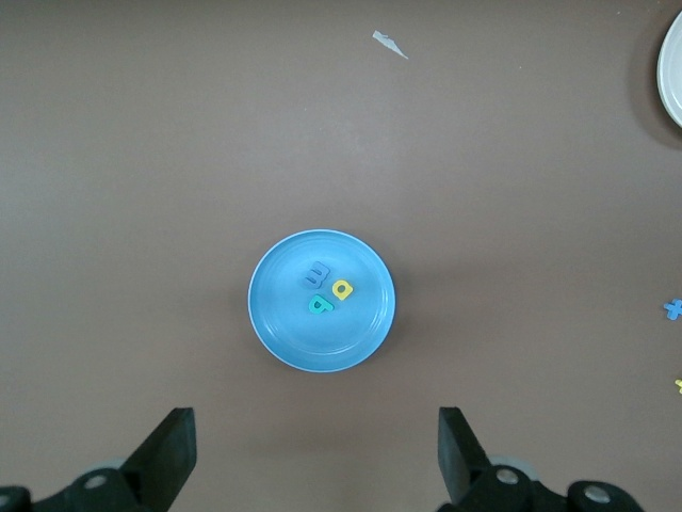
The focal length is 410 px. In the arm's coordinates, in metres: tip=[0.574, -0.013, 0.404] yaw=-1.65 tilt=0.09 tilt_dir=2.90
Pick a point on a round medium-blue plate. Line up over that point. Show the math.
Round medium-blue plate: pixel (320, 301)
Where the gripper would land: (341, 254)
Offset right in the picture ≈ -0.030 m
Offset up in the picture ≈ -0.064 m
Picture right, in the arm's axes = (cos(yaw), sin(yaw)) = (cos(-1.65), sin(-1.65)) = (-0.079, -0.997)
Picture up, in the arm's axes = (-sin(yaw), cos(yaw)) = (0.997, -0.079)
Move = offset right * picture right + offset up * picture up = -0.030 * (-0.079, -0.997) + (-0.064) * (0.997, -0.079) = (-0.061, 0.035) m
Goal = tip + move = (0.574, -0.013) + (-0.061, 0.035) = (0.513, 0.022) m
Length of the move = sqrt((-0.061)^2 + 0.035^2) = 0.070 m
Lined up already (within 0.02 m)? 0.070 >= 0.02, so no
